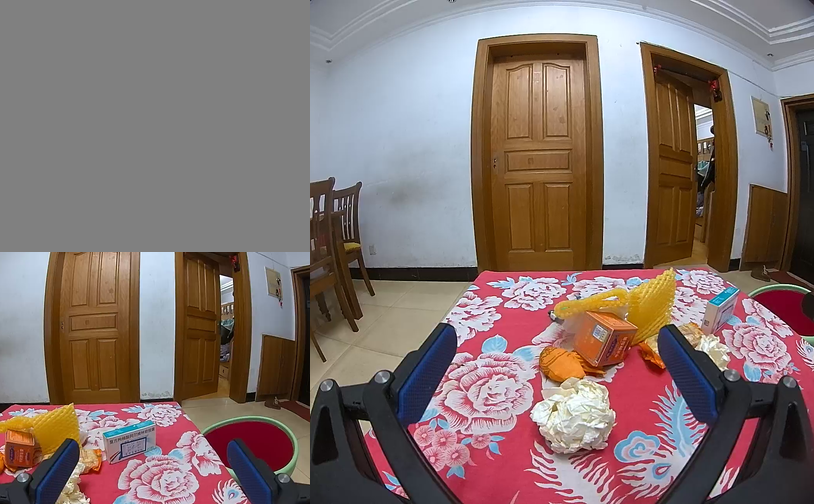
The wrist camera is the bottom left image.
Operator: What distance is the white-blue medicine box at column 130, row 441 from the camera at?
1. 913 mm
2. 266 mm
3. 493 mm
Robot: 2.
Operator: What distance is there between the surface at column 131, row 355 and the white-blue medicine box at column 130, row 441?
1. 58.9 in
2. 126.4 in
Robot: 1.
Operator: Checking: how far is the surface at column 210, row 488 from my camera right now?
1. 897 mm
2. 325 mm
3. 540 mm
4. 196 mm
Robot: 4.
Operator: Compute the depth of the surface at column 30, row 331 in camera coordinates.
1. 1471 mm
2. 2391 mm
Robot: 1.
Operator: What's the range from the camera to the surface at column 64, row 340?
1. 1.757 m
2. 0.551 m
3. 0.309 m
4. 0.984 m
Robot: 1.
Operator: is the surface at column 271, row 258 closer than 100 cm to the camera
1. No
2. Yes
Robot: 1.
